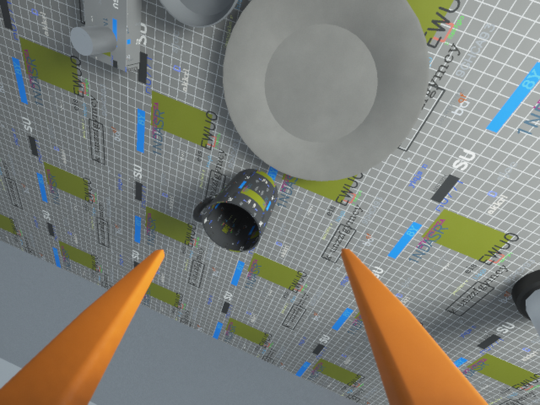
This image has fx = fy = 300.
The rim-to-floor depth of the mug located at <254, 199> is 3.5 inches.
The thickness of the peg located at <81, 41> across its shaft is 1.1 inches.
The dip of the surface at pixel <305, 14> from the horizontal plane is 20 degrees.
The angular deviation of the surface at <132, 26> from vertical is 0 degrees.
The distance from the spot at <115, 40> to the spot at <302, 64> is 8.7 inches.
